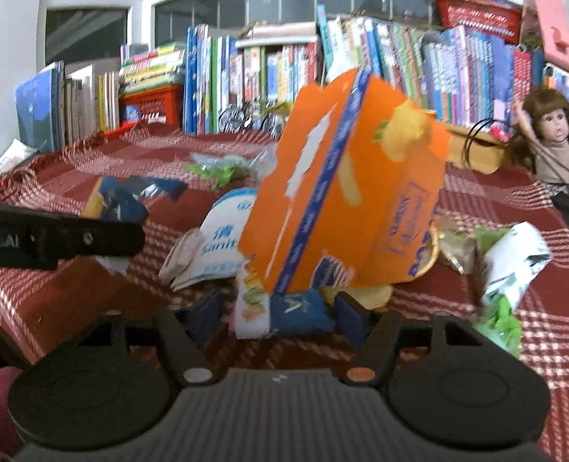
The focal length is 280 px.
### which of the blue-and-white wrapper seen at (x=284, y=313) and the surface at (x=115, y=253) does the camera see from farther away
The blue-and-white wrapper seen at (x=284, y=313)

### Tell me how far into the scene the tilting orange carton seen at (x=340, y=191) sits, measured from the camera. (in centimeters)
About 13.8 cm

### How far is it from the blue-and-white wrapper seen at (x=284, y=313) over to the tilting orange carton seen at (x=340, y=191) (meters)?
About 0.071 m

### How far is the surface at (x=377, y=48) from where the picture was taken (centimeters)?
About 50.5 cm

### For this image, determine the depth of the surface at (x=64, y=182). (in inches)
About 13.8 in

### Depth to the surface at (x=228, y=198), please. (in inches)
About 10.0 in

